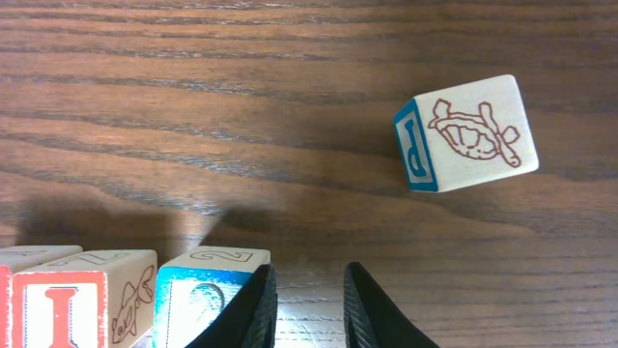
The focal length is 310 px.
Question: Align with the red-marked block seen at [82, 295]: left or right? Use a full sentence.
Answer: Relative to my fingers, the red-marked block seen at [82, 295] is on my left.

